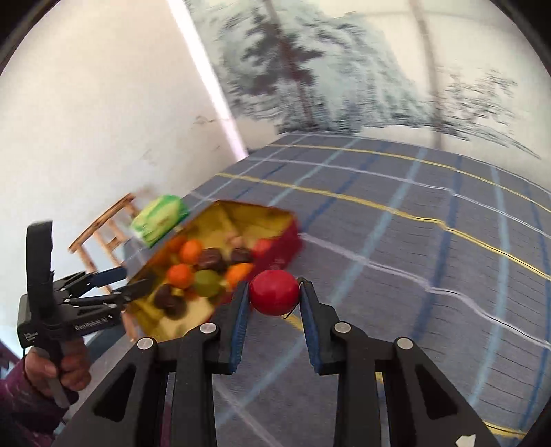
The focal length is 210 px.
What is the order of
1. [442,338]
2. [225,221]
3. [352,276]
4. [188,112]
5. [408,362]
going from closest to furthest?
[408,362]
[442,338]
[352,276]
[225,221]
[188,112]

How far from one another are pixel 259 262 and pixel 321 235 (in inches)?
4.44

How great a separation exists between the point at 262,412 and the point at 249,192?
0.41 metres

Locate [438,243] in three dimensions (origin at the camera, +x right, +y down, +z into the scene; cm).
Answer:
(21.4, 1.3, 21.6)

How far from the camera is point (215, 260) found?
29.2cm

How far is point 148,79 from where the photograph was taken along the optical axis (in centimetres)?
70.4

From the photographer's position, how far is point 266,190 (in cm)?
45.1

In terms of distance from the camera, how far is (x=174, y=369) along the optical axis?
0.06m

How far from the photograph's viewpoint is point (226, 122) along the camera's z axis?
3.501 ft

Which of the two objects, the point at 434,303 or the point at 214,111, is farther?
the point at 214,111

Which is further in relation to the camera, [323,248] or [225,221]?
[225,221]

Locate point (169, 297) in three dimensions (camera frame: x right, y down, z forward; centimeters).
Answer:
(-14.6, 8.9, 26.2)

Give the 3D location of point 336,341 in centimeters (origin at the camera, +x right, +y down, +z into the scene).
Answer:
(2.4, 4.1, 7.0)

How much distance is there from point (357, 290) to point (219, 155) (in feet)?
3.73

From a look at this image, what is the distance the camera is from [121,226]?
875 mm

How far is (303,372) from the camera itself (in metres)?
0.17

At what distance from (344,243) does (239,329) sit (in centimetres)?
22.1

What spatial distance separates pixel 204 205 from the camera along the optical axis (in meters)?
0.49

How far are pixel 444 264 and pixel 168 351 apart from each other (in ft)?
0.91

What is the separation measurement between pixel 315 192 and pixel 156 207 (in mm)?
349

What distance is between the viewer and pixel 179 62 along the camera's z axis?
2.489 ft

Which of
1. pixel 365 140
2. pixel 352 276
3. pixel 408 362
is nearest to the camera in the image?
pixel 408 362

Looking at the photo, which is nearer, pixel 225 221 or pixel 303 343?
pixel 303 343
